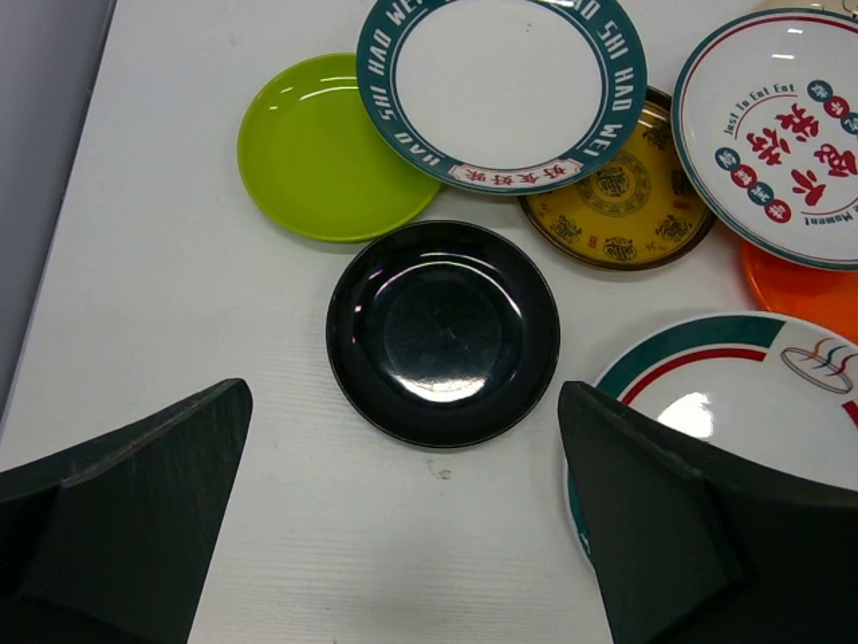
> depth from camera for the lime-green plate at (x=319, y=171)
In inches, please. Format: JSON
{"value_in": 14.8}
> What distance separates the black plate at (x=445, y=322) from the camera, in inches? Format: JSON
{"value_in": 13.7}
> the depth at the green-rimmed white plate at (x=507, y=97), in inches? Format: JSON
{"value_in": 14.5}
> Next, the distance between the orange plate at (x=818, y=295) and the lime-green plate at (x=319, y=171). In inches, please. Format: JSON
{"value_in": 14.1}
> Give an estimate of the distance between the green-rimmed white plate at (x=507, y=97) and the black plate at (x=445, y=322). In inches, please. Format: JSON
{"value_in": 6.6}
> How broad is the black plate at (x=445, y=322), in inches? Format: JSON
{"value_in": 5.8}
